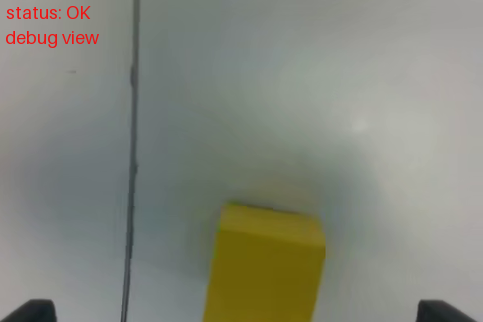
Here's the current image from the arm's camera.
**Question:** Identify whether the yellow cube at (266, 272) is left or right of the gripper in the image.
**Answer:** right

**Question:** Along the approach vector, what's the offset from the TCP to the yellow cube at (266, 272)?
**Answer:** 4.9cm

